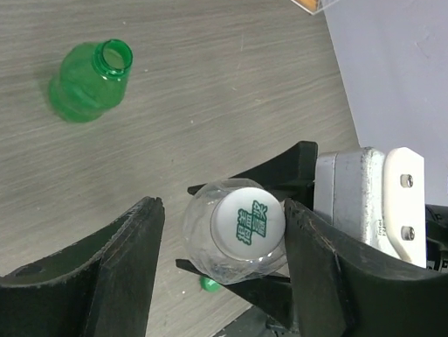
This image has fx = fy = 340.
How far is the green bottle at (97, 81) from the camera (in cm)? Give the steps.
True size ≈ 5.9 cm
Opposite edges: (59, 73), (126, 88)
Apparent size = √((126 − 59)² + (88 − 73)²) = 69 px
Depth = focal length × true size / apparent size = 340 × 5.9 / 69 = 29.1 cm
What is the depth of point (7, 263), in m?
0.343
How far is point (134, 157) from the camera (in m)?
0.430
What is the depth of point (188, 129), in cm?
47.9
